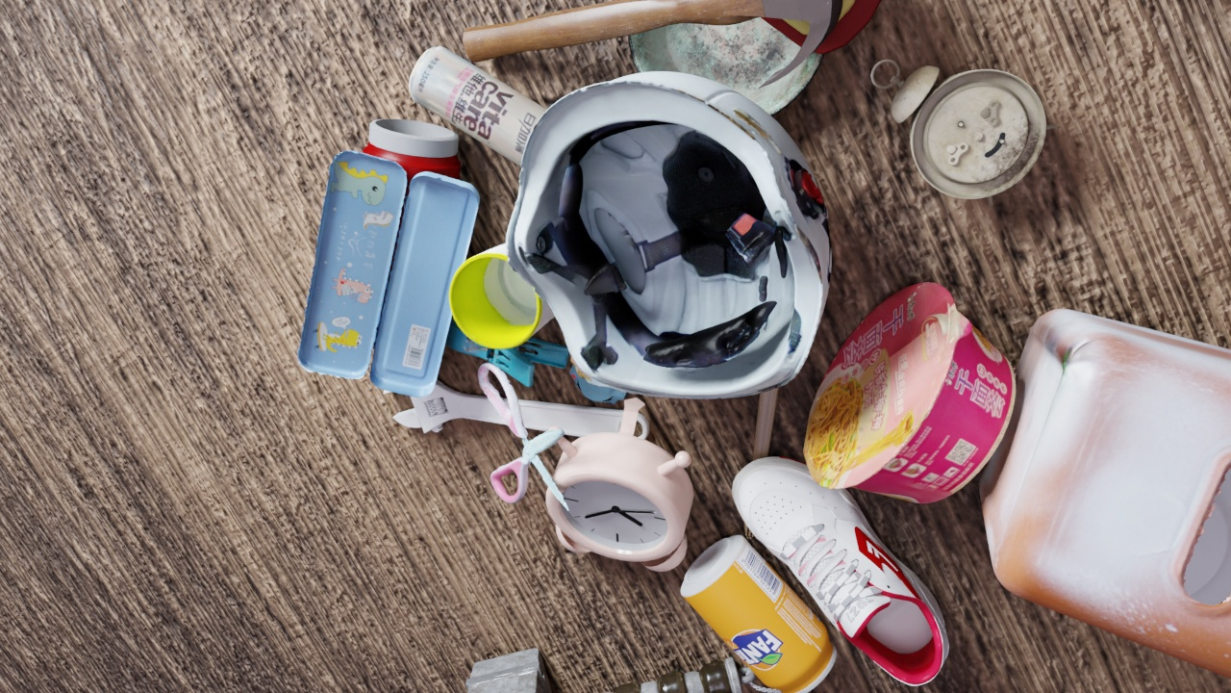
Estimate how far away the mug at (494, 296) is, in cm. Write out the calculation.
Edges: (464, 261), (522, 344)
True span parallel to the image plane: about 8.9 cm
Span in the image = sqrt((522 - 464)^2 + (344 - 261)^2) = 101 px
Focal length: about 880 px
Distance = focal length * true span / span in the image = 880 * 8.9 / 101 = 77.5 cm
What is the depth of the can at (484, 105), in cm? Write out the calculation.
Edges: (414, 64), (529, 135)
True span parallel to the image plane: about 11.7 cm
Span in the image = sqrt((529 - 414)^2 + (135 - 64)^2) = 135 px
Distance = focal length * true span / span in the image = 880 * 11.7 / 135 = 76.3 cm
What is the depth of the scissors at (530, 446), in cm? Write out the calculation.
Edges: (493, 364), (510, 503)
True span parallel to the image plane: about 12.9 cm
Span in the image = sqrt((510 - 493)^2 + (503 - 364)^2) = 140 px
Distance = focal length * true span / span in the image = 880 * 12.9 / 140 = 81.1 cm
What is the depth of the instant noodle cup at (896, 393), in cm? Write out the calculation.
Edges: (918, 283), (916, 503)
True span parallel to the image plane: about 17.2 cm
Span in the image = sqrt((918 - 916)^2 + (503 - 283)^2) = 220 px
Distance = focal length * true span / span in the image = 880 * 17.2 / 220 = 68.8 cm
